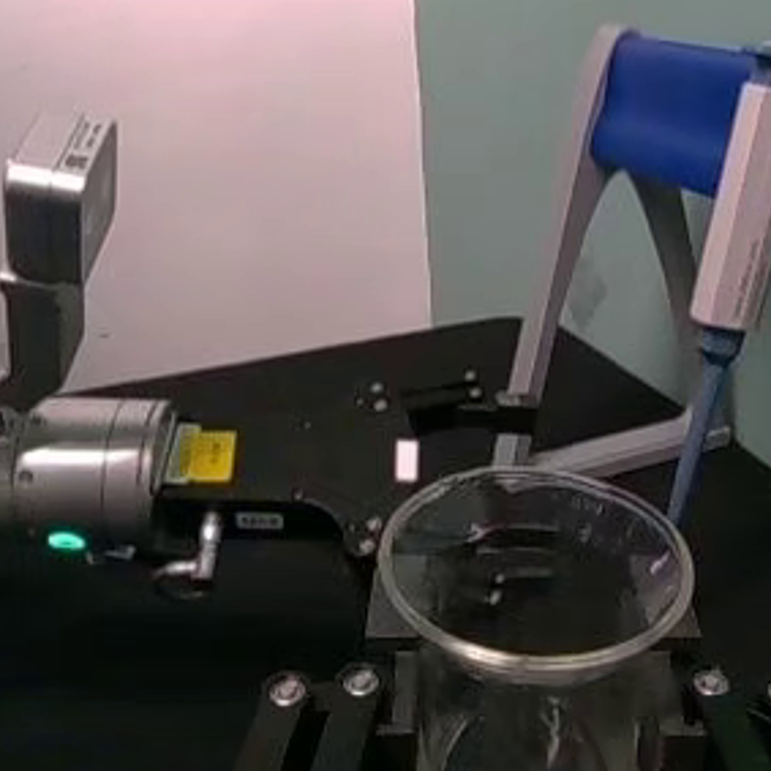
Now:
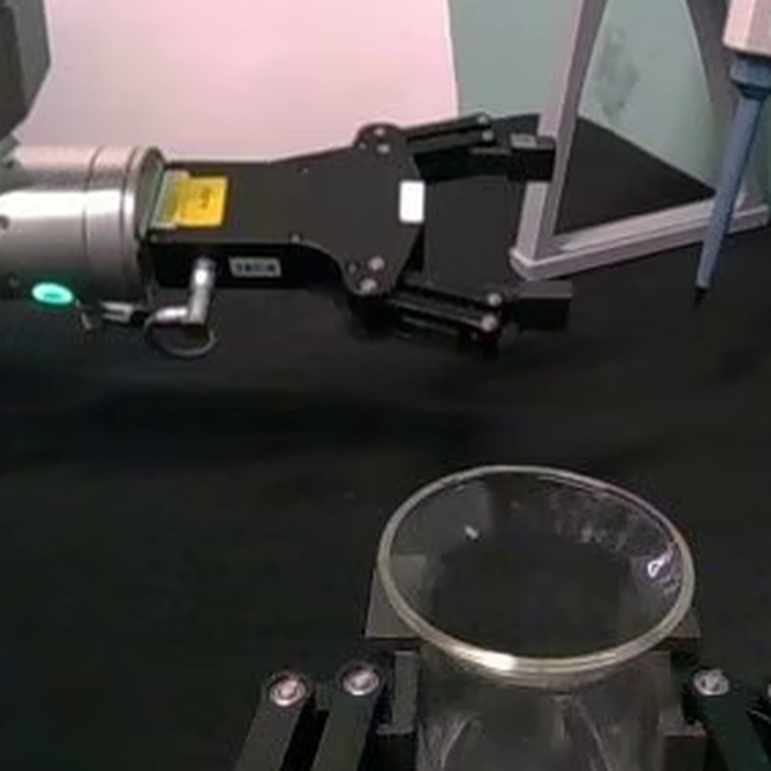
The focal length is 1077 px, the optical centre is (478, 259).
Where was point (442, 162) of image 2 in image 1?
[433, 416]
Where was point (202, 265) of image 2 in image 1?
[210, 520]
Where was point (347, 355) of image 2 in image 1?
[330, 578]
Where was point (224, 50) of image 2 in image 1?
[209, 241]
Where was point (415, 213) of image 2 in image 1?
[410, 472]
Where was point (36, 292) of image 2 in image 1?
[51, 540]
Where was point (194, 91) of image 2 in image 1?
[178, 279]
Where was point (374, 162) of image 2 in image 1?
[372, 419]
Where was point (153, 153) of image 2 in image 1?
[168, 410]
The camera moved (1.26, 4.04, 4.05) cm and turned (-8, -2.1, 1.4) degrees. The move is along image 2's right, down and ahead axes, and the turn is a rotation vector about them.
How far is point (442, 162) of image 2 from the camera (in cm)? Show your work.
In image 1: (433, 416)
Lens distortion: small
Without the rotation = (433, 416) rotated by (8, 2.1, -1.4) degrees = (475, 265)
Shift in y = 265 - 162 = 103 px
Pixels from centre = 265 - 259 = 6 px
Depth = (focal length * move down - pixels from centre * move ahead) / shift = (1077 * 4.04 - 6 * 4.05) / 103 = (4351.08 - 24.3) / 103 = 4326.78 / 103 = 42.0 cm
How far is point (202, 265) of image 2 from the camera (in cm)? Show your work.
In image 1: (210, 520)
Lens distortion: small
Without the rotation = (210, 520) rotated by (8, 2.1, -1.4) degrees = (262, 369)
Shift in y = 369 - 265 = 104 px
Pixels from centre = 369 - 259 = 110 px
Depth = (focal length * move down - pixels from centre * move ahead) / shift = (1077 * 4.04 - 110 * 4.05) / 104 = (4351.08 - 445.5) / 104 = 3905.58 / 104 = 37.6 cm
